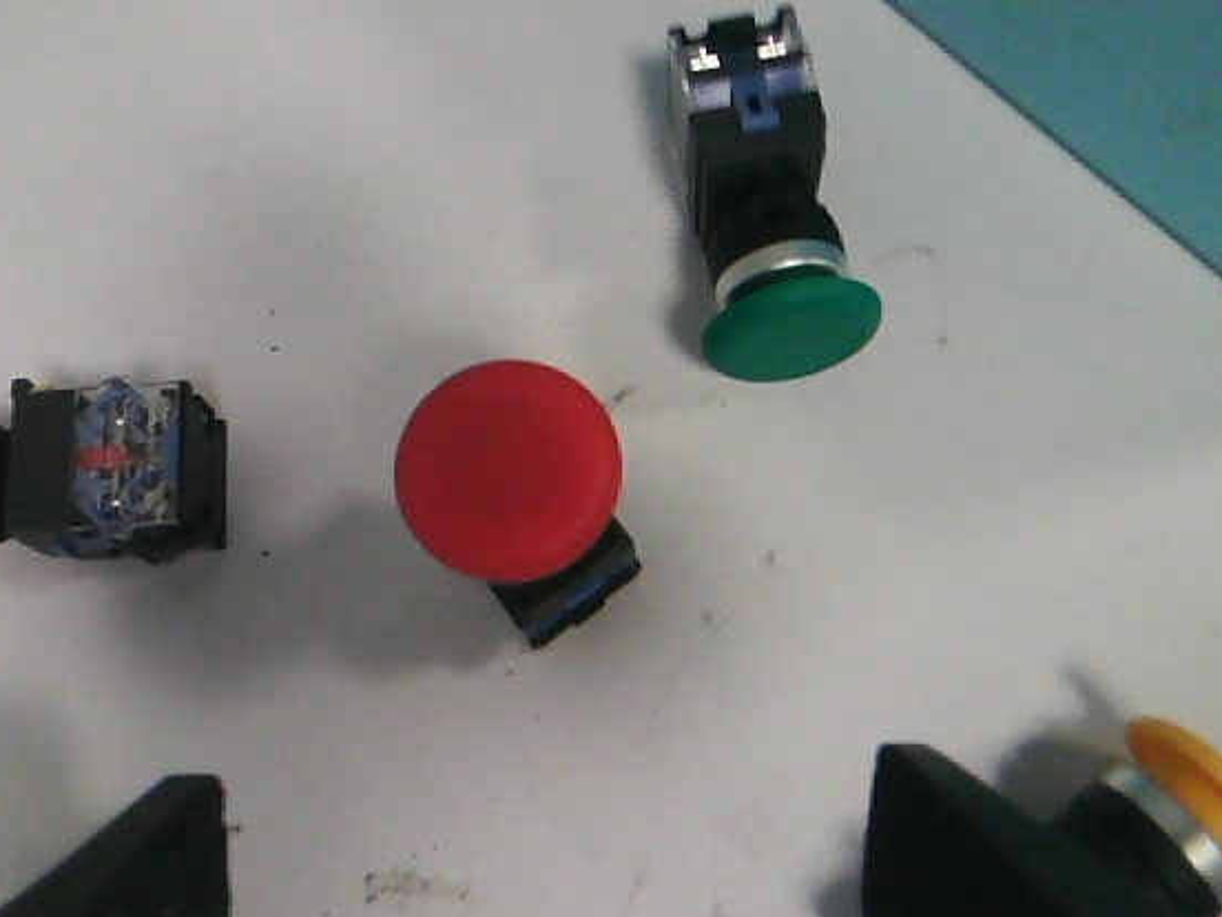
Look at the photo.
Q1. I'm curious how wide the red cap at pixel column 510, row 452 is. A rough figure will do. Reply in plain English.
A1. Edge to edge, the red cap at pixel column 510, row 452 spans 37 mm.

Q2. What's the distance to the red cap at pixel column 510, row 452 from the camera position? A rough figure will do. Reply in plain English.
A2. From the viewpoint of this photo, the red cap at pixel column 510, row 452 is 179 mm away.

